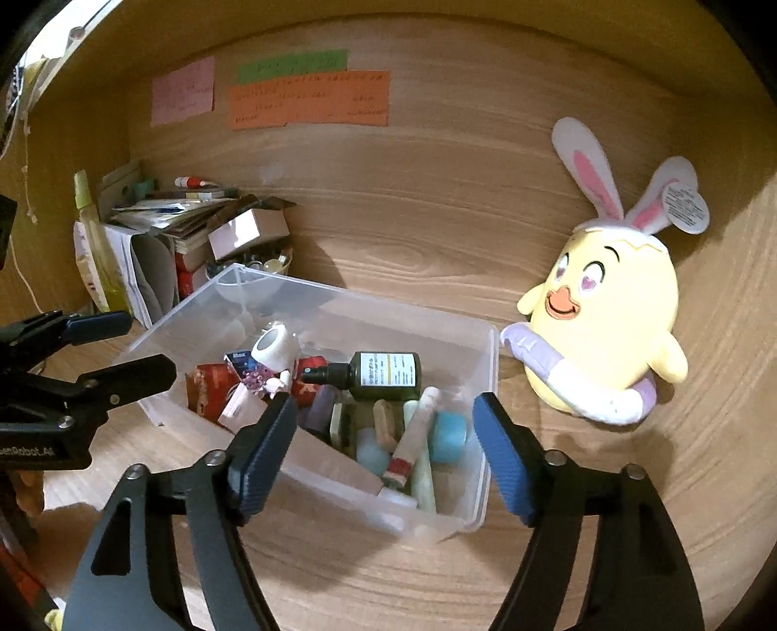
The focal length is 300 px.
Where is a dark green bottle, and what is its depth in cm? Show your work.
Location: (370, 375)
Endpoints: (301, 375), (421, 376)
Span in the image = √((421 - 301)² + (376 - 375)²) = 120 px
True span ≈ 9.6 cm
Distance = focal length · true span / span in the image = 300 · 9.6 / 120 = 24.0 cm
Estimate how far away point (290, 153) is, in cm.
30.2
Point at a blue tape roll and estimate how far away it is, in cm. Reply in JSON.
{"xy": [449, 432], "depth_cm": 19.0}
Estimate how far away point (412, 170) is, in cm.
28.8
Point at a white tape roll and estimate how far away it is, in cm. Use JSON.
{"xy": [276, 349], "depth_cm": 23.3}
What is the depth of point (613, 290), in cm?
17.3
